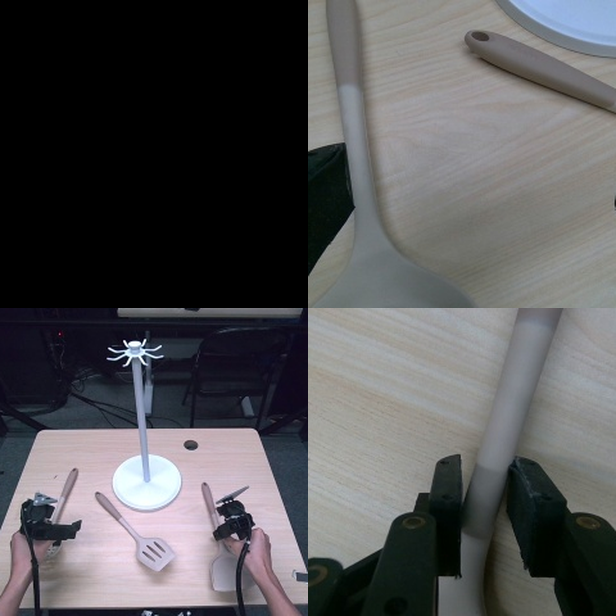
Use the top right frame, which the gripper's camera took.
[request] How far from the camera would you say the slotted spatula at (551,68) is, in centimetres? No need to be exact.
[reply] Around 20 centimetres.
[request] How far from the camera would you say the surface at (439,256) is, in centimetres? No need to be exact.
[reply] Around 16 centimetres.
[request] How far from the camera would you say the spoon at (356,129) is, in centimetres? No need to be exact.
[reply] Around 17 centimetres.
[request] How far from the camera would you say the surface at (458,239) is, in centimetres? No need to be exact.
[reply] Around 17 centimetres.
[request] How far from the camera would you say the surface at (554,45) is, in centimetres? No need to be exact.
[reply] Around 23 centimetres.
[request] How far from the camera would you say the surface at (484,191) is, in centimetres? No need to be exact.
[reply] Around 18 centimetres.
